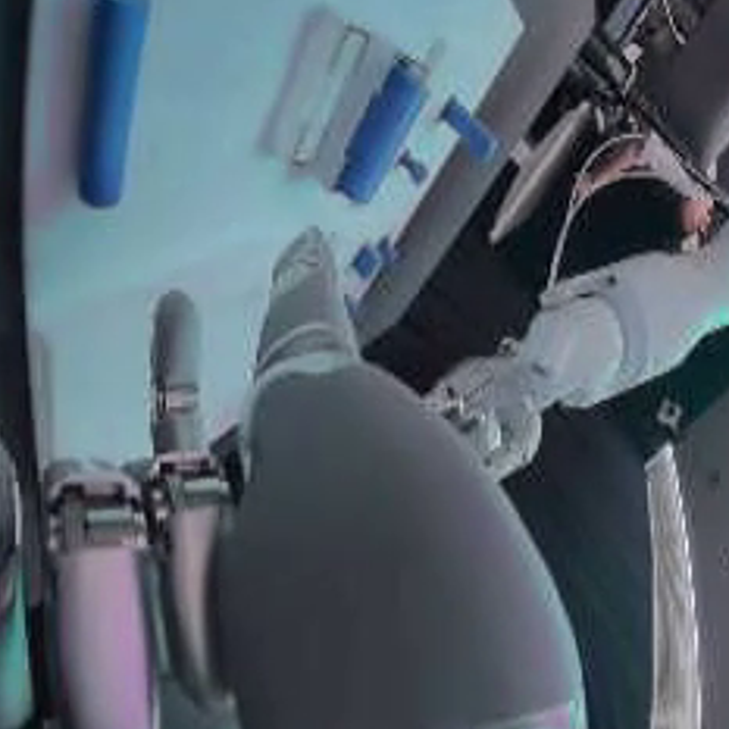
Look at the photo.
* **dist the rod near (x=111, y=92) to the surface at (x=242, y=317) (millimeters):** 182
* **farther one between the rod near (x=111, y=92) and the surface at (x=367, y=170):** surface at (x=367, y=170)
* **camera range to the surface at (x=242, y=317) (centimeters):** 26.2
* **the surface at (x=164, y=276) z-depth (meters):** 0.172
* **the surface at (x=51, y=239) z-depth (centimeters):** 10.9
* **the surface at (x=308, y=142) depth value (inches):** 7.0
